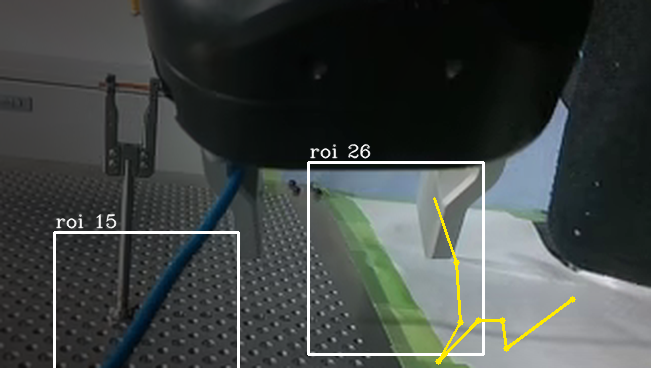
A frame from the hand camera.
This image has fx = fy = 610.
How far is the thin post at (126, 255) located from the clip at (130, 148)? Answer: Approximately 0.077 meters.
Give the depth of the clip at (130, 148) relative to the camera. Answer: Close to 0.398 meters.
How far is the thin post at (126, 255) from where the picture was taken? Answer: Roughly 0.419 meters.
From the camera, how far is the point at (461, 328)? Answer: Maybe 0.504 meters.
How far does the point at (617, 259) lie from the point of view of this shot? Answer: Depth: 0.745 meters.
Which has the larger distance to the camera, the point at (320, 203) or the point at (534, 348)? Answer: It would be the point at (320, 203).
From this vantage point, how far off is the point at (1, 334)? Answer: 0.381 meters.
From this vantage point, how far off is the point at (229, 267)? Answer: Its depth is about 0.538 meters.
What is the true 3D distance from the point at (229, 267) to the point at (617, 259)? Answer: 0.478 meters or so.
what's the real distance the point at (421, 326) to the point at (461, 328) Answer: Roughly 0.039 meters in a straight line.
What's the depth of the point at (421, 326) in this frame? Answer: About 0.488 meters.
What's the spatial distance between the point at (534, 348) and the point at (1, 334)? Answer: I get 0.395 meters.
